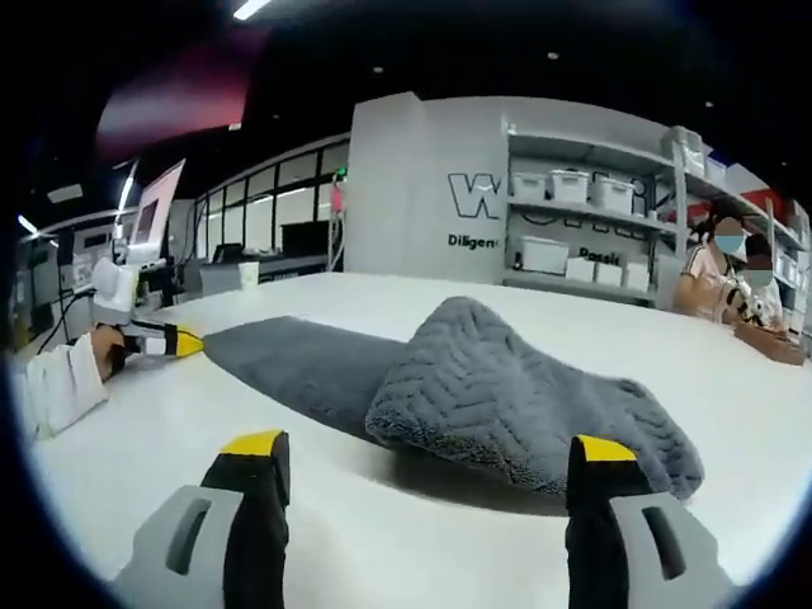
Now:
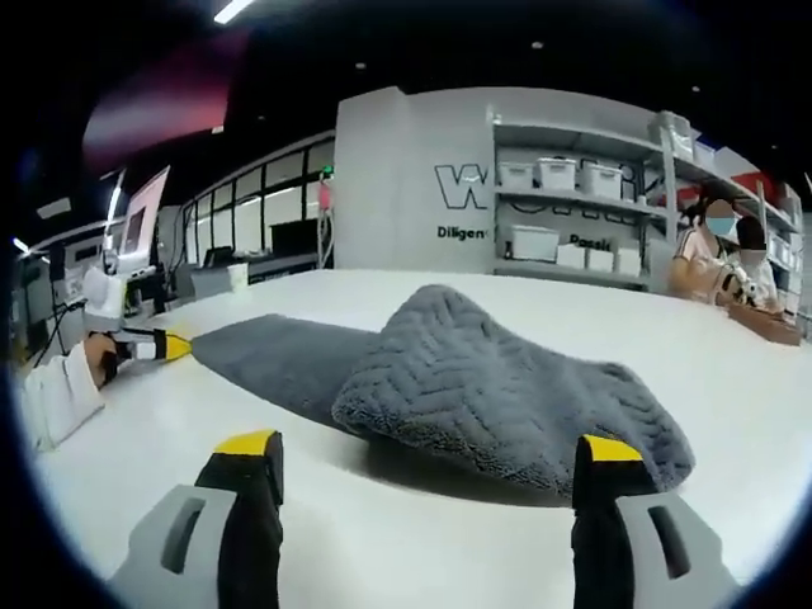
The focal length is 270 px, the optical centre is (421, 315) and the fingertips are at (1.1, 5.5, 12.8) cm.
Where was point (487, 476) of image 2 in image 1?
[517, 487]
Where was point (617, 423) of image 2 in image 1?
[633, 437]
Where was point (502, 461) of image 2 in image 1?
[534, 473]
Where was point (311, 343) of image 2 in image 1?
[332, 349]
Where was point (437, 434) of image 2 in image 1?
[474, 448]
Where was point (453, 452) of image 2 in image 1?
[489, 465]
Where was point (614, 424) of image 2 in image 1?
[631, 439]
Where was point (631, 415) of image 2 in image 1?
[645, 430]
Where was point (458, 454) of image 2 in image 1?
[494, 467]
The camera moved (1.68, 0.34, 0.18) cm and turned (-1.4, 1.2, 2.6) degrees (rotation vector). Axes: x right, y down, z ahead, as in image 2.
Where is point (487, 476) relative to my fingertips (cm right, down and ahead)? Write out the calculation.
Same point in image 1: (517, 487)
Lens distortion: too large to triangulate
Estimated depth ≈ 13.9 cm
Right of the camera ≈ 4.0 cm
Down from the camera ≈ 9.7 cm
From the fingertips = (right, down, depth) - fingertips = (4.0, 9.7, 13.9) - (1.1, 5.5, 12.8) = (2.9, 4.2, 1.1) cm
Would the fingertips close on that exact spot? no
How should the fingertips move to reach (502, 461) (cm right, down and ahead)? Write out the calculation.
Same point in image 1: (534, 473)
Lens distortion: too large to triangulate
Estimated depth ≈ 12.5 cm
Right of the camera ≈ 4.4 cm
Down from the camera ≈ 7.9 cm
From the fingertips = (right, down, depth) - fingertips = (4.4, 7.9, 12.5) - (1.1, 5.5, 12.8) = (3.3, 2.4, -0.3) cm
Would the fingertips close on that exact spot? no
